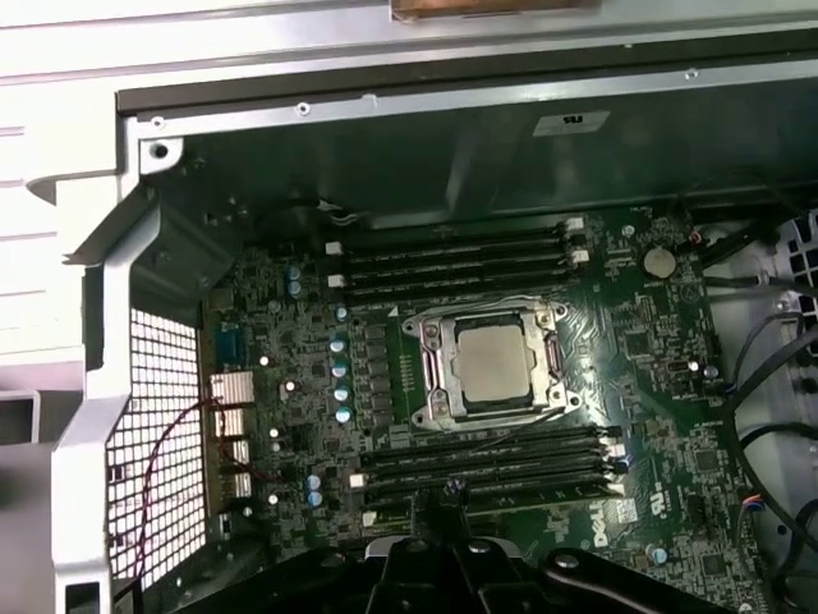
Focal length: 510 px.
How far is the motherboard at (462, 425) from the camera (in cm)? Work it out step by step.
True size ≈ 30.2 cm
Edge pixels: (207, 444), (715, 408)
Size in the image = √((715 − 207)² + (444 − 408)²) = 509 px
Distance = focal length × true size / size in the image = 510 × 30.2 / 509 = 30.3 cm
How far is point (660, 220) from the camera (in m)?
0.33
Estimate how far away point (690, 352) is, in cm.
31.6
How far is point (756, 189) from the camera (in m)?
0.33
